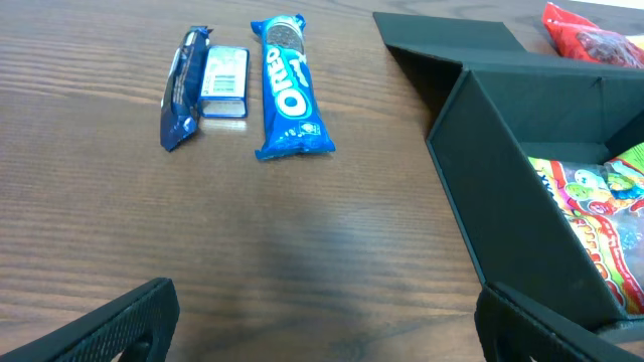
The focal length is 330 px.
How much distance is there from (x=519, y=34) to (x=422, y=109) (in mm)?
264

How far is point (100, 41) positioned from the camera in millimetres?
329

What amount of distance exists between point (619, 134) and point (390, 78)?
0.745ft

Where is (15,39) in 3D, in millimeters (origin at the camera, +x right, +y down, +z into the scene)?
(-298, -137, 313)

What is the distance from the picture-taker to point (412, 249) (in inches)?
9.21

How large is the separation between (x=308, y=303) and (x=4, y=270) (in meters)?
0.179

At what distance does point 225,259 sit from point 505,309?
0.172m

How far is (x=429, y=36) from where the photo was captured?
42.3cm

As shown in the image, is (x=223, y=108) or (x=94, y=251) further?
(x=223, y=108)

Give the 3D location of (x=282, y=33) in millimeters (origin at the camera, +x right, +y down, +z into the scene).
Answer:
(-40, -139, 306)

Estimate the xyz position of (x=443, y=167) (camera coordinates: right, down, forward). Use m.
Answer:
(0.101, -0.012, 0.279)

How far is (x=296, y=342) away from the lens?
18.8 centimetres

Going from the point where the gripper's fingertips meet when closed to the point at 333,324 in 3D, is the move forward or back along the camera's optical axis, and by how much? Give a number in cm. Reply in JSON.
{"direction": "forward", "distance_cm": 10.1}

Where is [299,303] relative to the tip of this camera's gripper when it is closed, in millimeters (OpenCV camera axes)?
(-15, 41, 106)

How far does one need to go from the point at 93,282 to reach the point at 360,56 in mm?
327

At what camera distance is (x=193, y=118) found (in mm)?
256

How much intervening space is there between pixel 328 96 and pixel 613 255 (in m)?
0.261

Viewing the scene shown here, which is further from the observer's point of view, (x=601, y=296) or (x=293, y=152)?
(x=293, y=152)

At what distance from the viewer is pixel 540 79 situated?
255 millimetres

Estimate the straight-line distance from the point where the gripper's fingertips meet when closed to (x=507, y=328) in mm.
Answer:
48

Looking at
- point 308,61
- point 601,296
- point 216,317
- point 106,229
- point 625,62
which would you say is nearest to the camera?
point 601,296

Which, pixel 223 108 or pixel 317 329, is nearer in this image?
pixel 317 329

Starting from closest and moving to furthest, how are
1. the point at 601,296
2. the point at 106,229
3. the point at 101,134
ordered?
1. the point at 601,296
2. the point at 106,229
3. the point at 101,134

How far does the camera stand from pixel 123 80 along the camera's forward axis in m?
0.299

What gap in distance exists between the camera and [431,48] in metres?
0.359

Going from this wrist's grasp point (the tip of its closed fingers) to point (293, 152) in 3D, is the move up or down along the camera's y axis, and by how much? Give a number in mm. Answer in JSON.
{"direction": "up", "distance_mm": 56}

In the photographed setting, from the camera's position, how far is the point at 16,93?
27.2cm
